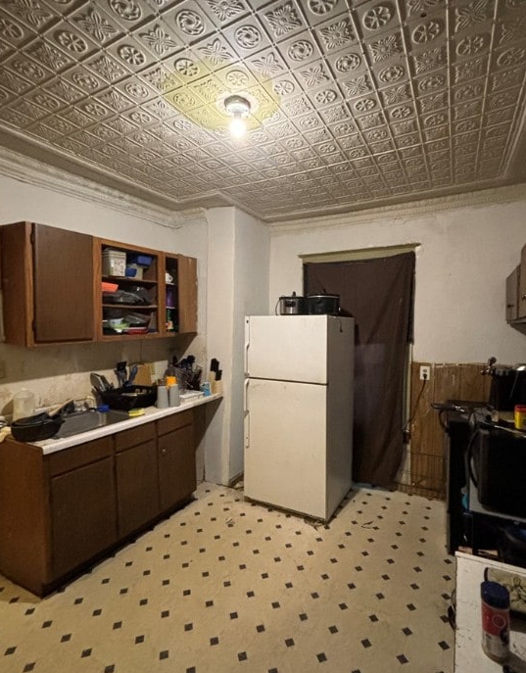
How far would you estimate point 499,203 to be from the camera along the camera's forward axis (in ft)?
8.43

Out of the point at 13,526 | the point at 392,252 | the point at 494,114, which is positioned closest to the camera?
the point at 494,114

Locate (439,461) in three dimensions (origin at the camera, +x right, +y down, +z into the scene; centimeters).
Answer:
(154, 109, 288)

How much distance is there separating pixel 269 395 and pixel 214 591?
1274 millimetres

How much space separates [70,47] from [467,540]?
10.2 feet

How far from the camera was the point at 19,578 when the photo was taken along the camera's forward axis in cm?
202

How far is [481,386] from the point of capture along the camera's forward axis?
2716mm

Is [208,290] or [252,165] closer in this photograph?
[252,165]

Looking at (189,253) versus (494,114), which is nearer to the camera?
(494,114)

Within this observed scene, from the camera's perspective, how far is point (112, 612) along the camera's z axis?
6.01 ft

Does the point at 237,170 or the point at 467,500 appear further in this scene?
the point at 237,170

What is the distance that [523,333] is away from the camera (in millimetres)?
2575

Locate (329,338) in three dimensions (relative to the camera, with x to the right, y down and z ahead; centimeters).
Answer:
(50, 1, 245)

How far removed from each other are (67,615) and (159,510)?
799 mm

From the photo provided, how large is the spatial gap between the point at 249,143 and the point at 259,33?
2.66 feet

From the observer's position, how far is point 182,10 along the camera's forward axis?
111 centimetres

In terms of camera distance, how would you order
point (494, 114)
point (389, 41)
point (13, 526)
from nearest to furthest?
point (389, 41)
point (494, 114)
point (13, 526)

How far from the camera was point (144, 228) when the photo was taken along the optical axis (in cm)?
305

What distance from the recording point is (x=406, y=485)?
3.04 meters

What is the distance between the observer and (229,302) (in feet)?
10.1

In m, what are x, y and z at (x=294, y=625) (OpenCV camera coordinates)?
(0.16, 1.45, 1.73)

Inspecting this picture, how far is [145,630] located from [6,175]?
270cm

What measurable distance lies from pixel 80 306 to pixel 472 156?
280 cm
